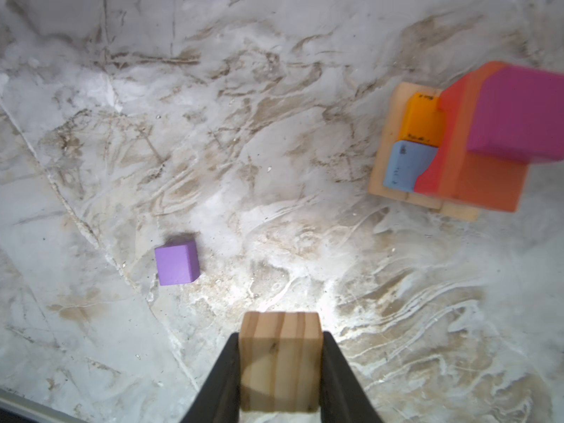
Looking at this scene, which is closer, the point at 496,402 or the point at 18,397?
the point at 496,402

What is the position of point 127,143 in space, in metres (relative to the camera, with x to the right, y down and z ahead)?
(-0.134, -0.055, 0.205)

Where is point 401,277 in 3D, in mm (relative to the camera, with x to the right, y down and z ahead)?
(95, 49, 191)

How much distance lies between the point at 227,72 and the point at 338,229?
14.9 centimetres

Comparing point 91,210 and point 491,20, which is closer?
point 491,20

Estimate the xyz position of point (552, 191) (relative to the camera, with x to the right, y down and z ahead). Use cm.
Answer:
(19.7, -1.3, 17.4)

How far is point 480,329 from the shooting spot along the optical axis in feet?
0.617

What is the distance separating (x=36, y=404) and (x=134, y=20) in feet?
1.160

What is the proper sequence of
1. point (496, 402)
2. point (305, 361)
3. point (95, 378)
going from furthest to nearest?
point (95, 378) > point (496, 402) > point (305, 361)

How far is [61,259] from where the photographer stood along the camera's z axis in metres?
0.221

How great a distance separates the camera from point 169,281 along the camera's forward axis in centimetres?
19.5

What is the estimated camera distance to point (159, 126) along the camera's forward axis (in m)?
0.201

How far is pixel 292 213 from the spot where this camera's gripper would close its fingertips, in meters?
0.112

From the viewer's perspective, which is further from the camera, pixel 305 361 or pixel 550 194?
pixel 550 194

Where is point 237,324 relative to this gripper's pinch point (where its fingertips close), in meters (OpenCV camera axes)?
(-0.037, 0.042, 0.113)

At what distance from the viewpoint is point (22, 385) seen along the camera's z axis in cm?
23.7

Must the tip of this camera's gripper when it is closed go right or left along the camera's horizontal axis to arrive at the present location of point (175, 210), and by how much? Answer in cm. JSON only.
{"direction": "left", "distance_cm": 9.1}

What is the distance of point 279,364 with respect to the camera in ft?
0.271

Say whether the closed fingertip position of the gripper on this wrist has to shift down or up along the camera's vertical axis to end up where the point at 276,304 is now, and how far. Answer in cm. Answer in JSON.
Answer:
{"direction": "down", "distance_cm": 2.4}

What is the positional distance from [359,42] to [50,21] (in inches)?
10.29

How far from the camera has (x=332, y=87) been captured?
0.184 metres

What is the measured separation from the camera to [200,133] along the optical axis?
198 millimetres

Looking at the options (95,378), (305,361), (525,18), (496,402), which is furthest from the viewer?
(95,378)

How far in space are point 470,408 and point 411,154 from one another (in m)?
0.200

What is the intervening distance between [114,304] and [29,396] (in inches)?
5.40

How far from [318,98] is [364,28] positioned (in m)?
0.058

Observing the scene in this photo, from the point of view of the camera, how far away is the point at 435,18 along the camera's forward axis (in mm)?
173
